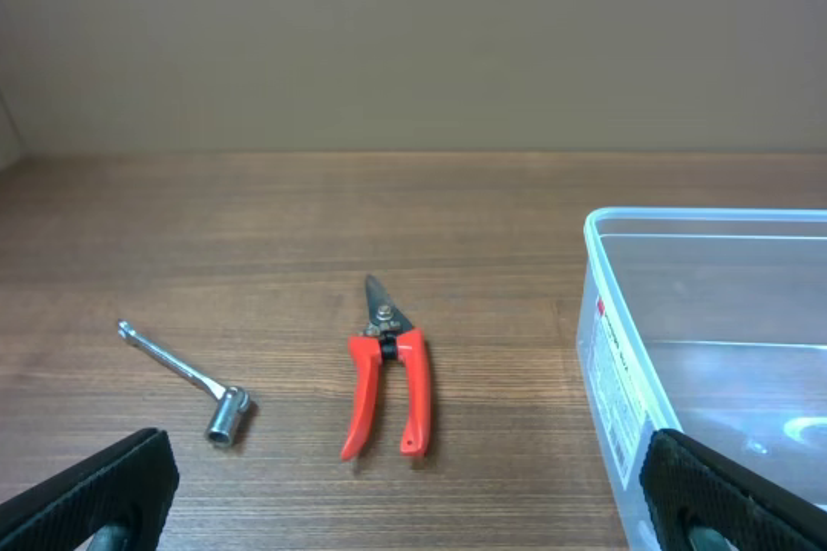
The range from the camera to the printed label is 21.8 cm.
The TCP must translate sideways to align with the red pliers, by 1.6 cm left.
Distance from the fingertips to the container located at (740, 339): 32.4 cm.
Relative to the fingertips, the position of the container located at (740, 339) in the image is higher.
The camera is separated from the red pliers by 33.8 cm.
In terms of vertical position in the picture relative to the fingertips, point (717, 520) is further down.
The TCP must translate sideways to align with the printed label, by 8.9 cm right.
